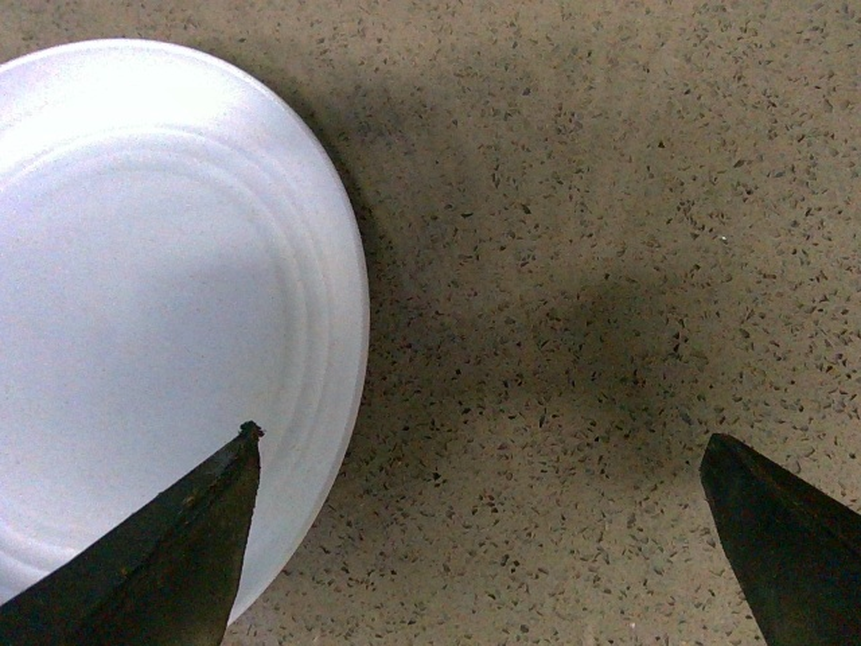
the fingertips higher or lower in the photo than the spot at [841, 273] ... Lower
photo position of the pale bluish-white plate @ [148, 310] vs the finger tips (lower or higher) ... Higher
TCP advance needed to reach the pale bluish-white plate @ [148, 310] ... 9.2 cm
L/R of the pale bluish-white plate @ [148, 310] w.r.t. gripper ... Left
